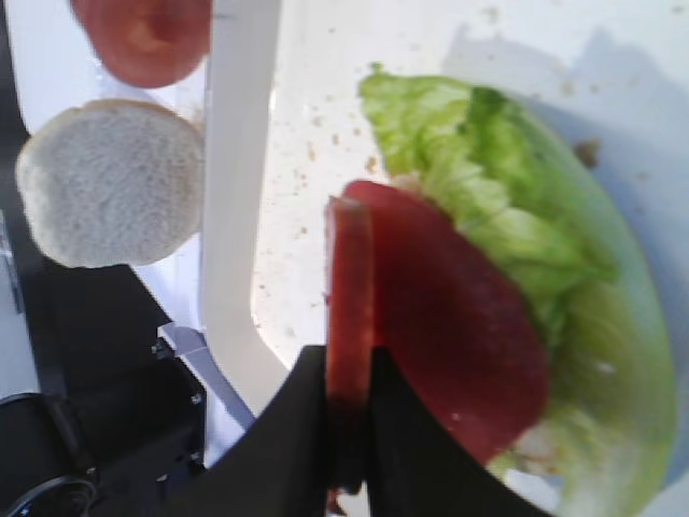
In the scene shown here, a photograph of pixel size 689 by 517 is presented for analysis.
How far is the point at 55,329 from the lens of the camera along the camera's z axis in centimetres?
81.7

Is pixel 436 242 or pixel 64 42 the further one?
pixel 64 42

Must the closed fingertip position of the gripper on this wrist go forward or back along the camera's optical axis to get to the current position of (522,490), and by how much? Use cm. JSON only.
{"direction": "forward", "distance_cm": 4.4}

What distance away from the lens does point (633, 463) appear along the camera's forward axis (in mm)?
113

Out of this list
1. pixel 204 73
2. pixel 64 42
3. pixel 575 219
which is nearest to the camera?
pixel 575 219

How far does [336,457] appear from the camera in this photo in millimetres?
90

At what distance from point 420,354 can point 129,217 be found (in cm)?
18.4

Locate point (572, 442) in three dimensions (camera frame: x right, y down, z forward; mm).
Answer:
(52, 46, 123)

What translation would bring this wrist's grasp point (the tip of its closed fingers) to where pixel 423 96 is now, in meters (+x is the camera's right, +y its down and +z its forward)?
(0.018, -0.068, 0.007)

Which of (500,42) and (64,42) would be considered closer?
(500,42)

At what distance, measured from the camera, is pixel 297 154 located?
0.210 meters

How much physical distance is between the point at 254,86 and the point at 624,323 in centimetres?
15.9

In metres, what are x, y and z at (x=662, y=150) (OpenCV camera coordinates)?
(0.066, -0.019, 0.111)

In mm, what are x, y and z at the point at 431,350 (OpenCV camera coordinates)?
(18, 23, 114)

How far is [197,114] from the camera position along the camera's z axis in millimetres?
266

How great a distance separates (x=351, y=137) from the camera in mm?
184

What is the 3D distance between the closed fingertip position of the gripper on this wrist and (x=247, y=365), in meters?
0.153

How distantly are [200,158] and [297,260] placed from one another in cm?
7.2

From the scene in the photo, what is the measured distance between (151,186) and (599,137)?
0.197 metres

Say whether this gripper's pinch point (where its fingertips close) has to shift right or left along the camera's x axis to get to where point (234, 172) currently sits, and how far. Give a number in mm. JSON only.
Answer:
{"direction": "left", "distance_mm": 49}

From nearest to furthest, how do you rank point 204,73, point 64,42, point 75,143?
point 75,143 < point 204,73 < point 64,42

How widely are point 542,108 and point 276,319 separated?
16.7cm

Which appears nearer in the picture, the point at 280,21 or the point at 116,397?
the point at 280,21

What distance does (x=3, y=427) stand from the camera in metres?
0.373

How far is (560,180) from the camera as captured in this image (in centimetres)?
10.4

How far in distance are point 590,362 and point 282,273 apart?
152 mm

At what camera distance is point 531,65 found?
0.421 ft
